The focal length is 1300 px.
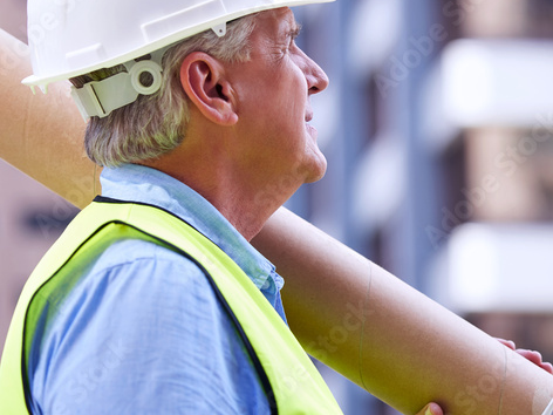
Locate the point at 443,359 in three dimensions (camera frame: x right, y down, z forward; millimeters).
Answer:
(269, 245, 2094)

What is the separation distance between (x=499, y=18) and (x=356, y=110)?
6182 mm

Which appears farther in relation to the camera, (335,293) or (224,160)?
(335,293)

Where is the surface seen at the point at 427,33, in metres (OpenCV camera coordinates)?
(2.54, -2.94, 21.82)

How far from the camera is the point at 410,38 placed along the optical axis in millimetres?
21796

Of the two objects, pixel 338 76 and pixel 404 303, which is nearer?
pixel 404 303

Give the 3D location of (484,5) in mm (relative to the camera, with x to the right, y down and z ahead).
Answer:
(3290, -3201, 20388)

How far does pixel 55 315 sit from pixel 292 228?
69 centimetres

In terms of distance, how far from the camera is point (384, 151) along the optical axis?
2382 cm

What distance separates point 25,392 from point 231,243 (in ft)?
1.08

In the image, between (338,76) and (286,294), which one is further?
(338,76)

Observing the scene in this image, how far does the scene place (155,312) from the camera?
142cm

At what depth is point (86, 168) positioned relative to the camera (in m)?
2.08

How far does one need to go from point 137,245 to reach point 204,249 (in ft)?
0.40

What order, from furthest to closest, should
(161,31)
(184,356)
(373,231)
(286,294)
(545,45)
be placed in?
(373,231) > (545,45) > (286,294) > (161,31) > (184,356)

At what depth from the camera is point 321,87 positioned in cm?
194

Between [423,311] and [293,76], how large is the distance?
0.53 meters

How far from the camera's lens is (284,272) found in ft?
6.95

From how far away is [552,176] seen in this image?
66.3 feet

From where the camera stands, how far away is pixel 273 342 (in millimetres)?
1544

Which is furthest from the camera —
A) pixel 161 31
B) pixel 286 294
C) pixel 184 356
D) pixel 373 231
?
pixel 373 231

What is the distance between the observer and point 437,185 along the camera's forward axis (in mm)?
21496

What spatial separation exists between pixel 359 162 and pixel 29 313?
24849mm
